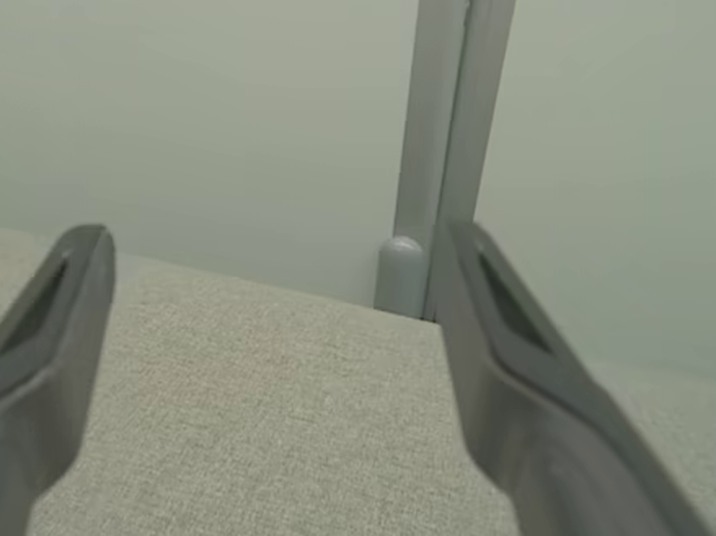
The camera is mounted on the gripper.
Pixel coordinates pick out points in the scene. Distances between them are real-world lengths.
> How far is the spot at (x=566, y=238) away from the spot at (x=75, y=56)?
44cm
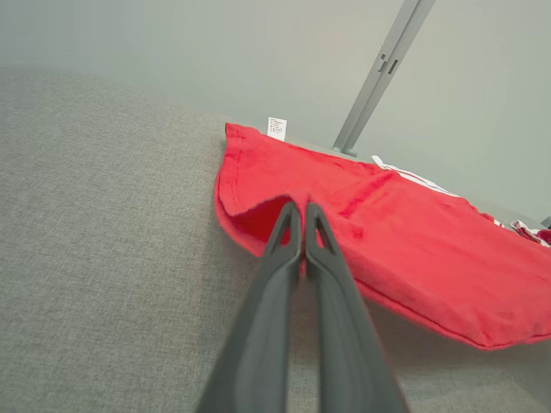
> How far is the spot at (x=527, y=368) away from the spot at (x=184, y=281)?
29cm
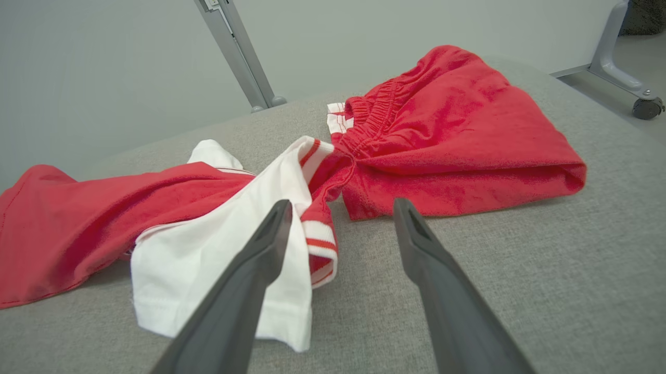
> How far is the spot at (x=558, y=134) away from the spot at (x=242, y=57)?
62cm
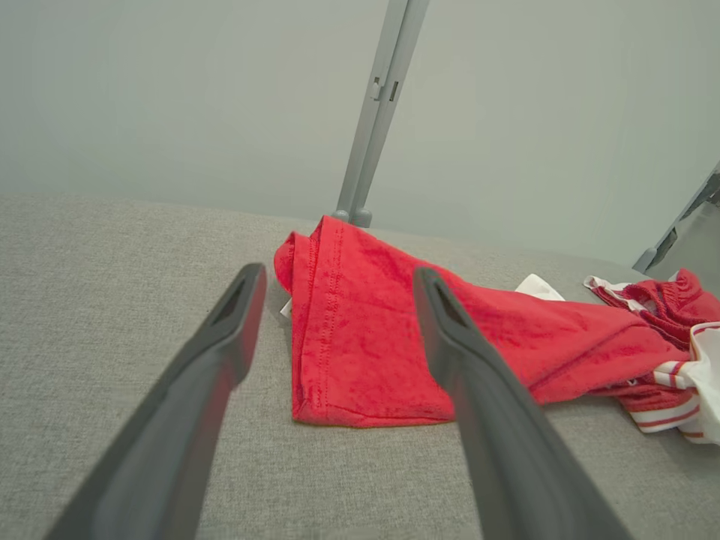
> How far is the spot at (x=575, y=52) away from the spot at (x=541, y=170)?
24cm
